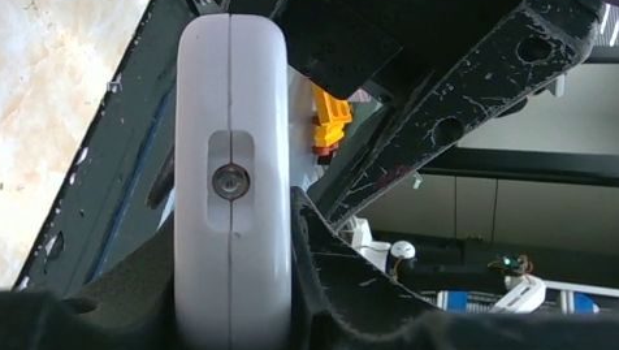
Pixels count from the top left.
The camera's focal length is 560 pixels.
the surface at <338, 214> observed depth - 18 cm
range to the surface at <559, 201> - 398 cm
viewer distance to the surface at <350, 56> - 19 cm
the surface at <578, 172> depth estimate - 383 cm
